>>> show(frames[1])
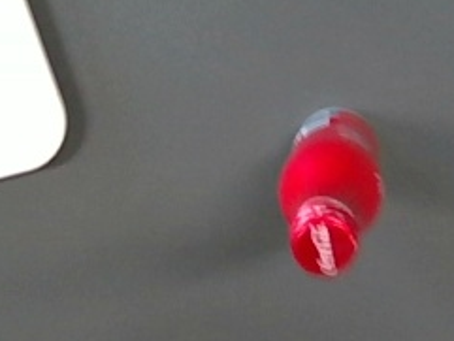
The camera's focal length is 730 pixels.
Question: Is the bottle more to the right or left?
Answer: right

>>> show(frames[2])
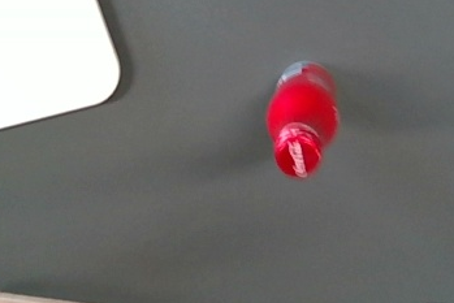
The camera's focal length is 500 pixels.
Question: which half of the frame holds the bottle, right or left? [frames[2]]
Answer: right

